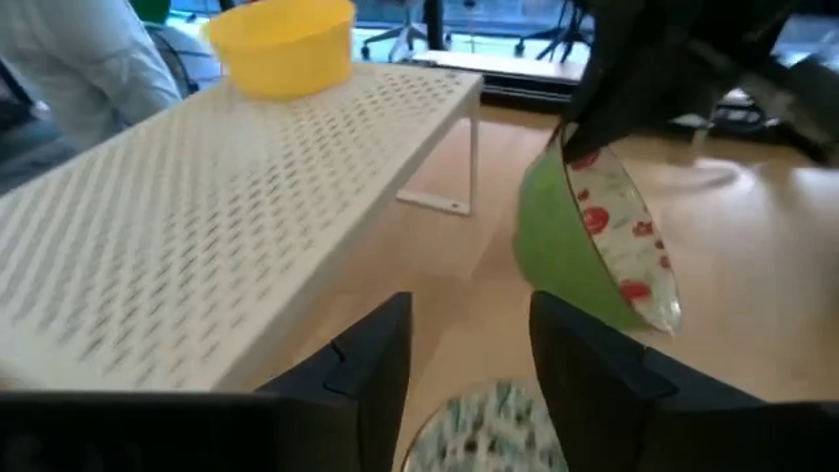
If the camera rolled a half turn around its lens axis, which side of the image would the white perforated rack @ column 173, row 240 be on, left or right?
Right

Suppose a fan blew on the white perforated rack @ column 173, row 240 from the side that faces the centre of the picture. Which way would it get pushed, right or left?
Left

